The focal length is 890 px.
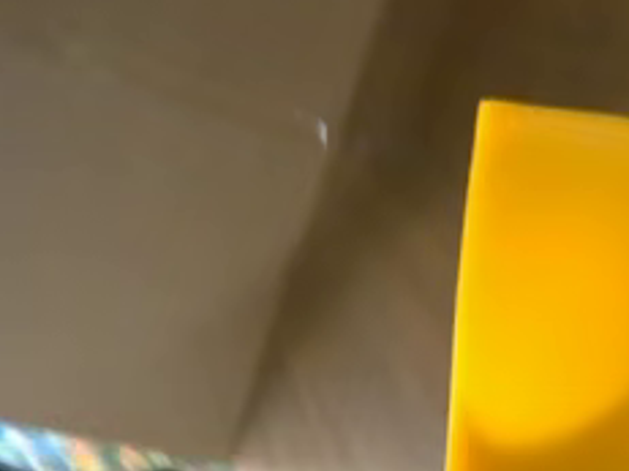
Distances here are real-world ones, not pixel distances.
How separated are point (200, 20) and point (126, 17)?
6.4 centimetres

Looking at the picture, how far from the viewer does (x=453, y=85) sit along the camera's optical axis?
678 millimetres

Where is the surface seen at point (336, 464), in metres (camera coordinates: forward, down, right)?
(0.707, 0.185, 0.019)

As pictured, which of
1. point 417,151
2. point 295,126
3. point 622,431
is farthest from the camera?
point 295,126

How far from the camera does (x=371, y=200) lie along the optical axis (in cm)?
78.5

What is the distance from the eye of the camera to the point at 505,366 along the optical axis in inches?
3.63

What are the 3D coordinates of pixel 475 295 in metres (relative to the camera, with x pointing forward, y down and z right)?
(0.095, 0.006, 0.018)

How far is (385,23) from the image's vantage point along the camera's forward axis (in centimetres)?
87.0

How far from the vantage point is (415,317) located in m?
0.635

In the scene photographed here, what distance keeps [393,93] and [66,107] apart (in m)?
0.304

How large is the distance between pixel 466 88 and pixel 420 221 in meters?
0.103

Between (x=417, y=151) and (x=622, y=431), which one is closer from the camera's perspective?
(x=622, y=431)

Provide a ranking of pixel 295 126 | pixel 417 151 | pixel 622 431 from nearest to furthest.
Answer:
pixel 622 431
pixel 417 151
pixel 295 126

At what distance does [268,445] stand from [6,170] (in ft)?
1.166

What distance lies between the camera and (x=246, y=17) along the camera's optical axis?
34.53 inches

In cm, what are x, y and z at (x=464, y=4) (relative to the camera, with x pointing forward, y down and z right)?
(69.6, -17.8, 11.9)

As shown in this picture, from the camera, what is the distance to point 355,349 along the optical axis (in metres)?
0.732

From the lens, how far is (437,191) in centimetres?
65.4

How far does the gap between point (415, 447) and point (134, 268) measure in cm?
45.3

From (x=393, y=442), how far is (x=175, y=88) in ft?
1.419

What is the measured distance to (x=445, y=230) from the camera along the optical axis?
62.1cm

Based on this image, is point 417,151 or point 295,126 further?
point 295,126
